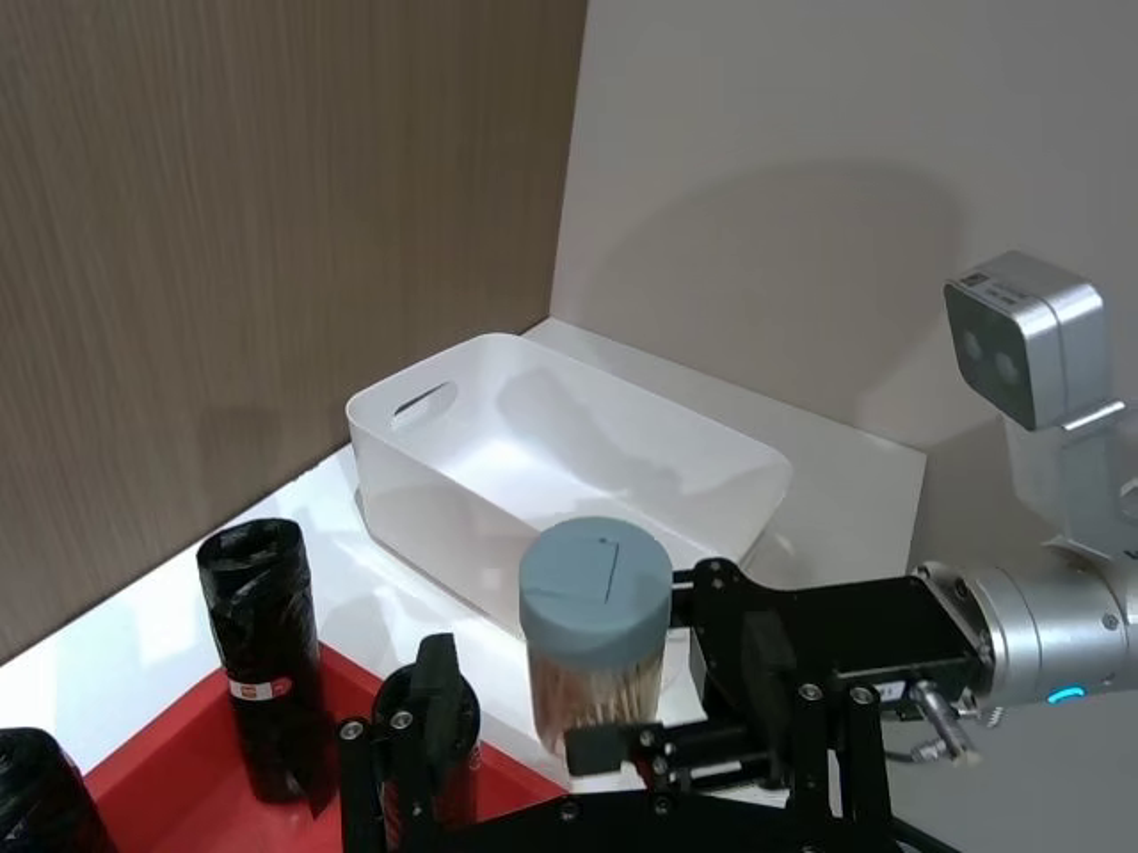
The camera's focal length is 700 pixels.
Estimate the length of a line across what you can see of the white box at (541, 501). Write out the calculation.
True size: about 21.6 cm
Opposite edges: (491, 615), (600, 372)
Size in the image = sqrt((600 - 491)^2 + (615 - 372)^2) = 266 px
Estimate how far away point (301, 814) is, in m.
0.37
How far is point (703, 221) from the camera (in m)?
0.77
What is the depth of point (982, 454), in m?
0.72
